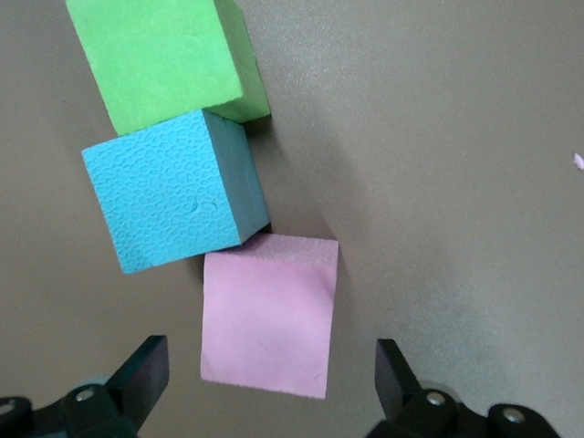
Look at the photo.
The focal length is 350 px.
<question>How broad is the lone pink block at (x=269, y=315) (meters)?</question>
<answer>0.058 meters</answer>
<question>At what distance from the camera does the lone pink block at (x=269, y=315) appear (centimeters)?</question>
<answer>15.7 centimeters</answer>
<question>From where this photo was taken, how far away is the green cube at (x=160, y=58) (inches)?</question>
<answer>5.7 inches</answer>
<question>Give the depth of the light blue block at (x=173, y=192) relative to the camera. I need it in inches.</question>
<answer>6.0 inches</answer>
